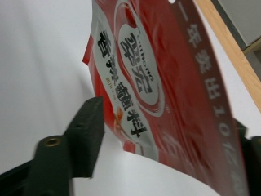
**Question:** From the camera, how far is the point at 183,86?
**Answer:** 7.0 cm

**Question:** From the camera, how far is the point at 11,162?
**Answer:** 22.9 cm

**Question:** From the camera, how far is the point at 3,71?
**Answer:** 26.8 cm

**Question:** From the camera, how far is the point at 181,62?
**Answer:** 6.7 cm

